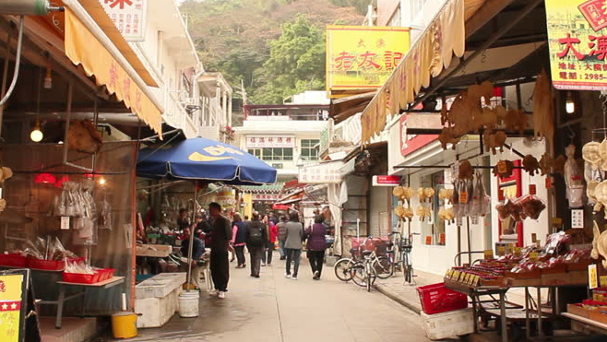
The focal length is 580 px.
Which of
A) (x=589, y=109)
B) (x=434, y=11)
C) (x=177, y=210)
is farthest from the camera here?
(x=177, y=210)

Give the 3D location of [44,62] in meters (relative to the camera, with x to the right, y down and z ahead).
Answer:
(-3.05, -1.28, 6.85)

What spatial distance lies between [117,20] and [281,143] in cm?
4385

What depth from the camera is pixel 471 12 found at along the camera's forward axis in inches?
218

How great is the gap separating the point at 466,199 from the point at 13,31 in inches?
262

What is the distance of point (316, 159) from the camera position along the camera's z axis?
5114 centimetres

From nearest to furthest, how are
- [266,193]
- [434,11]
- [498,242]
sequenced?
[498,242]
[434,11]
[266,193]

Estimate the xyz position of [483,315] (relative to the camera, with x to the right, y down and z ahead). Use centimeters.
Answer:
(265, 213, 857)

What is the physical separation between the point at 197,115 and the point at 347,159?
414 inches

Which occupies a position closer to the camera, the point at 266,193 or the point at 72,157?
the point at 72,157

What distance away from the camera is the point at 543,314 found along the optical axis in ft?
26.2

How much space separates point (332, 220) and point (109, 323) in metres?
22.7

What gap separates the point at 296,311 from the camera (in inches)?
439

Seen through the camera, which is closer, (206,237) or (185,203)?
(206,237)

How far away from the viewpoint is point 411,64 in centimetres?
649

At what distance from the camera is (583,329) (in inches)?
275

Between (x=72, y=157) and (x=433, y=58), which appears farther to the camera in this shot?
(x=72, y=157)

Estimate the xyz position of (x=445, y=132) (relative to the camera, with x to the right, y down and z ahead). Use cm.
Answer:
(199, -54, 813)

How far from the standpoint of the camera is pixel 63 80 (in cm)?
810

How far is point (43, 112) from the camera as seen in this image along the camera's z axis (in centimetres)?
820

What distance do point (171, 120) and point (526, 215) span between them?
15.0 m

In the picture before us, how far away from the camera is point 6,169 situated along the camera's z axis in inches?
262

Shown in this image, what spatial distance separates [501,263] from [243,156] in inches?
189
